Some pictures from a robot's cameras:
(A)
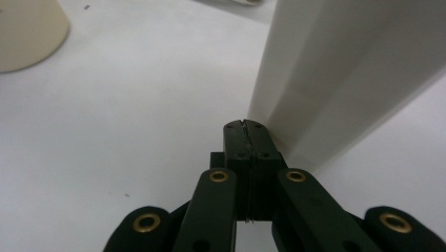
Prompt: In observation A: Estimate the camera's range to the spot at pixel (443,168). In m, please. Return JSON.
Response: {"value_m": 0.136}

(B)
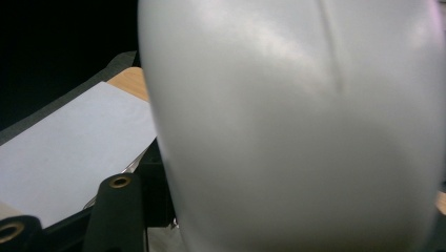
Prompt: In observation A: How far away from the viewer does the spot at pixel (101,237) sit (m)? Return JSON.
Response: {"value_m": 0.113}

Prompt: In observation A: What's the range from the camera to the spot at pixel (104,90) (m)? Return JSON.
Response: {"value_m": 0.157}

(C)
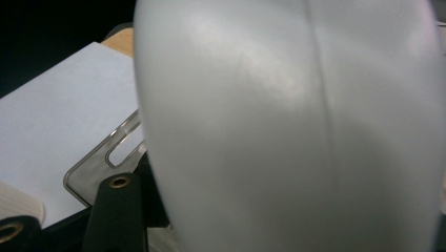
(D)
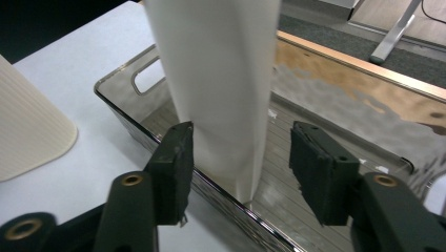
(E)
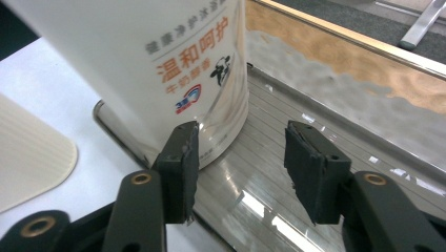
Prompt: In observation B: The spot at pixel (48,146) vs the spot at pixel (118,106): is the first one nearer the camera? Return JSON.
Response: {"value": true}

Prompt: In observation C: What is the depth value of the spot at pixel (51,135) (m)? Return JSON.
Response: {"value_m": 0.299}

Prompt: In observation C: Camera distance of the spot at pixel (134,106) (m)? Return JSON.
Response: {"value_m": 0.327}

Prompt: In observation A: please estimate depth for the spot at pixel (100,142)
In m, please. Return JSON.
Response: {"value_m": 0.138}

